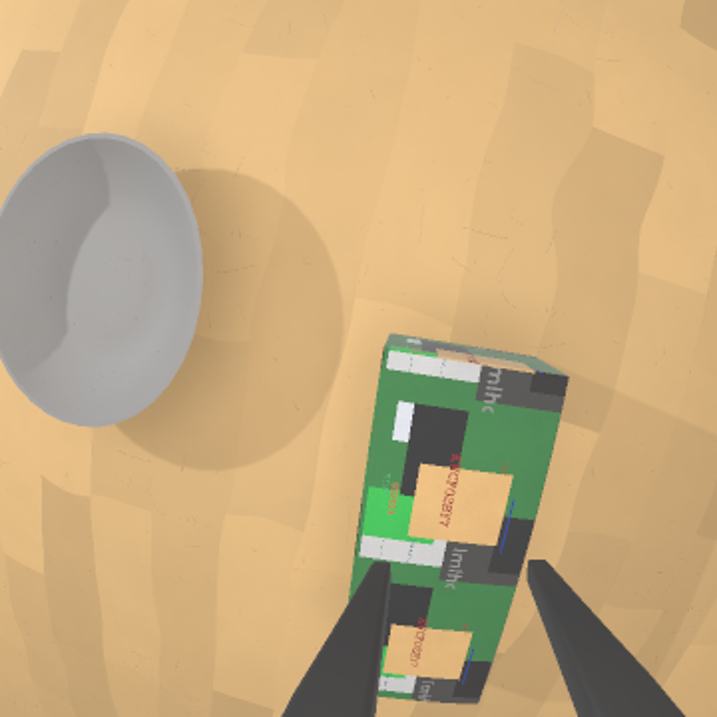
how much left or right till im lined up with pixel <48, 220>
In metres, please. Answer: Approximately 0.232m to the left.
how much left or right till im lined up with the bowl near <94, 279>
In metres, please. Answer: Approximately 0.199m to the left.
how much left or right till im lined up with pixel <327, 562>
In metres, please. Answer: Approximately 0.066m to the left.
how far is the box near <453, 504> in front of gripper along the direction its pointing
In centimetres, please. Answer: 8.1cm along the approach axis.
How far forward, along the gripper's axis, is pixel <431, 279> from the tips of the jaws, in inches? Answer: 5.4in in the pointing direction.
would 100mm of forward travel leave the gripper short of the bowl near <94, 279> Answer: yes
